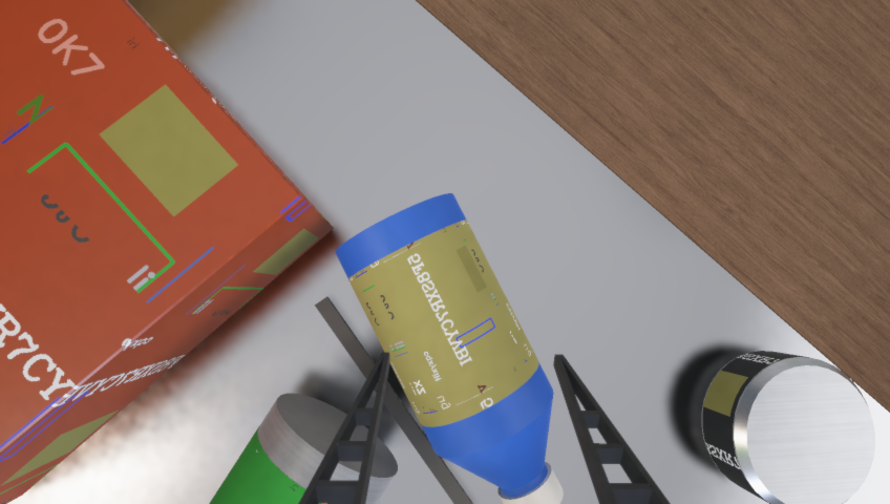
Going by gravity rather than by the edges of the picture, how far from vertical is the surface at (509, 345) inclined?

54 deg.

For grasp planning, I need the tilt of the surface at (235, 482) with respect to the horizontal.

57 deg.

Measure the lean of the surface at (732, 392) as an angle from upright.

0 deg.

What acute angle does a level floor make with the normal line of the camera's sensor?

82 deg.

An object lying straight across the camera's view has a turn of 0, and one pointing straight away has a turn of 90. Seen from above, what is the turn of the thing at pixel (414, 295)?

63 deg.

